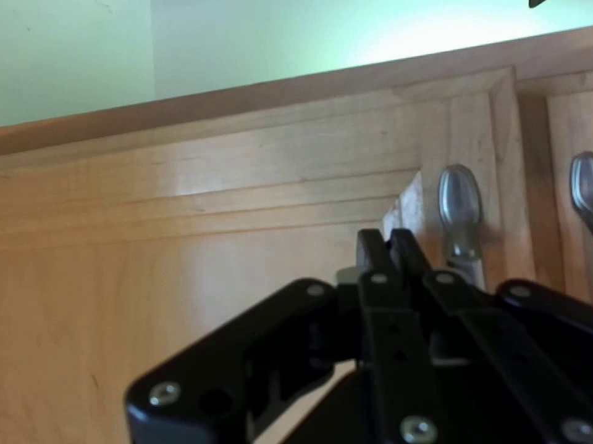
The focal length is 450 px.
I need to know: is pixel [251, 210] over 31 cm from the camera? (yes/no)
no

What depth would a depth sensor at the camera report for the handle at pixel [461, 209]? (Unit: centimeters)
It's roughly 17.7 cm from the lens.

What's the distance from my viewpoint to pixel [25, 319]? (Unit: centimeters)
26.6 cm or so.

How far off is pixel [248, 185] from whoever took this picture? (Unit: centimeters)
It's roughly 22.0 cm from the lens.

How far from the camera would you say pixel [147, 20] is? (Unit: centimeters)
About 62.9 cm from the camera.

Please tell me the depth of pixel [267, 68] as seen from the camera. (Unit: centimeters)
It's roughly 58.1 cm from the lens.

How far does pixel [248, 124] lie from the point of view of this shot? (Unit: centimeters)
Maybe 22.0 cm.

Looking at this photo, what's the depth of pixel [402, 362]? (Unit: centimeters)
It's about 8.6 cm away.

